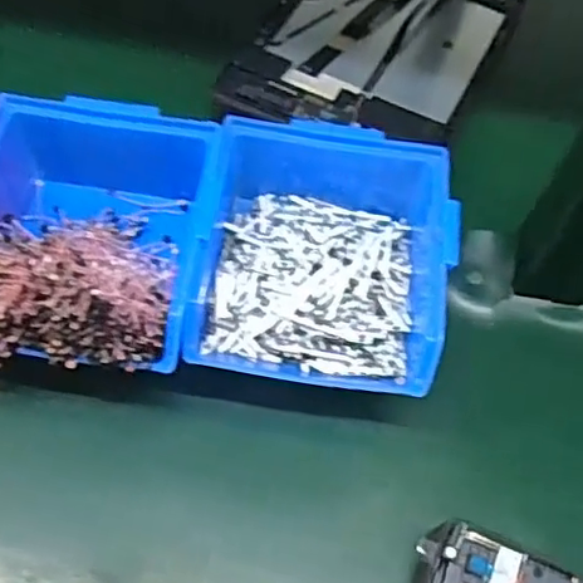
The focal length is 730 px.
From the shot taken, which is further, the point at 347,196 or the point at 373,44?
the point at 373,44

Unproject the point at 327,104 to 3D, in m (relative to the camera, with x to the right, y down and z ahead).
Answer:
(0.022, -0.118, 0.480)

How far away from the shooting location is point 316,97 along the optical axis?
1.582 ft

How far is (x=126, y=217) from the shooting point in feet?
1.40

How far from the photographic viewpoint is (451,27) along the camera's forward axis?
53.0cm

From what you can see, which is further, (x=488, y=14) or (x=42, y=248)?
(x=488, y=14)

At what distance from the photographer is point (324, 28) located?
52.4 cm

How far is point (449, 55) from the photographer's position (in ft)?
1.68

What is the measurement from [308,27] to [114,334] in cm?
28.4

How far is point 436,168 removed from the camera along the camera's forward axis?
0.40 meters

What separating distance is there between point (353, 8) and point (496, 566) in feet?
1.27

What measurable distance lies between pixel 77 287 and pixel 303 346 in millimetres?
119

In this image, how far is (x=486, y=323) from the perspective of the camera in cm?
42.1

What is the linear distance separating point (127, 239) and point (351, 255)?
126 millimetres

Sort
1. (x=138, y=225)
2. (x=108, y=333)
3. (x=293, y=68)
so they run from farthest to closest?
(x=293, y=68) → (x=138, y=225) → (x=108, y=333)

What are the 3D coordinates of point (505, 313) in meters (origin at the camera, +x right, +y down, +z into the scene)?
(0.122, 0.013, 0.425)

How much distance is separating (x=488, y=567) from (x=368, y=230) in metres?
0.20

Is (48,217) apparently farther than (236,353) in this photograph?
Yes

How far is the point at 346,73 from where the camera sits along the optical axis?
0.50 metres

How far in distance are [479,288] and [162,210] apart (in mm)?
192

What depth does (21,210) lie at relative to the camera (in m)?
0.42

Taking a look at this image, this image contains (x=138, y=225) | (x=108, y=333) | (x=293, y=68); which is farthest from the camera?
(x=293, y=68)

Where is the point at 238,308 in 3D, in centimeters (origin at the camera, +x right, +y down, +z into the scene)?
(-2.9, 0.9, 39.1)
